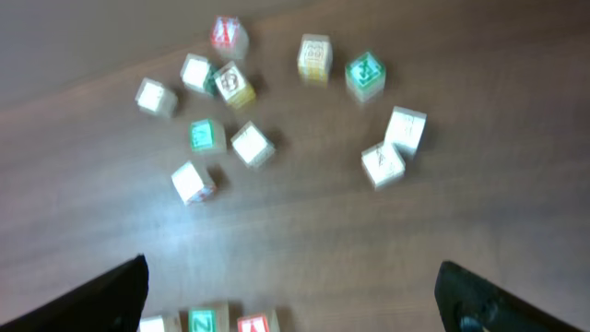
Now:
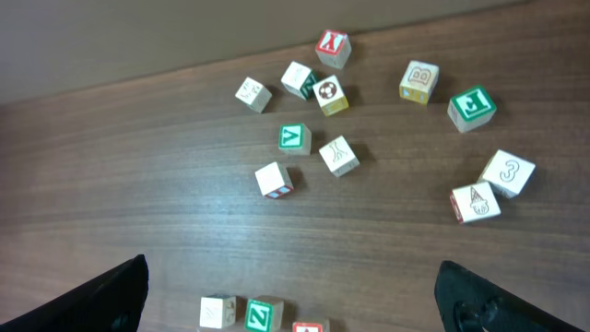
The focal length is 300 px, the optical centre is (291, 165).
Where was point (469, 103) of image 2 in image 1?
[362, 73]
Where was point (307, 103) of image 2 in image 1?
[215, 100]
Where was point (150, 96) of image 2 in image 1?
[45, 120]
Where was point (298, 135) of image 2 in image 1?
[208, 132]
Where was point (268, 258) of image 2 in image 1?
[204, 264]
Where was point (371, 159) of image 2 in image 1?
[286, 143]
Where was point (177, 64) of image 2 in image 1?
[68, 80]
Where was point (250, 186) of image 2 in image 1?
[173, 195]
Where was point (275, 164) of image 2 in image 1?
[189, 166]
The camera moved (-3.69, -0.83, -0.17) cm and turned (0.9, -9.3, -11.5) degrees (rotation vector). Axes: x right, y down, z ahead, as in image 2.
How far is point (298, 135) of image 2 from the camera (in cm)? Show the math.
Same point in image 1: (208, 132)
Lens distortion: small
Without the rotation = (208, 132) rotated by (-0.9, 9.3, 11.5) degrees = (266, 127)
Parallax in x = 266 - 298 = -32 px
Pixels from centre = 266 - 291 = -25 px
Depth = (focal length · move right - pixels from centre · move ahead) / parallax = (300 · (-3.69) - (-25) · (-0.17)) / (-32) = (-1107 - 4.25) / (-32) = -1111.25 / (-32) = 34.7 cm
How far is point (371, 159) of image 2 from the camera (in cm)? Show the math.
Same point in image 1: (286, 143)
Lens distortion: small
Without the rotation = (286, 143) rotated by (-0.9, 9.3, 11.5) degrees = (339, 152)
Parallax in x = 339 - 371 = -32 px
Pixels from centre = 339 - 291 = 48 px
Depth = (focal length · move right - pixels from centre · move ahead) / parallax = (300 · (-3.69) - 48 · (-0.17)) / (-32) = (-1107 - (-8.16)) / (-32) = -1098.84 / (-32) = 34.3 cm
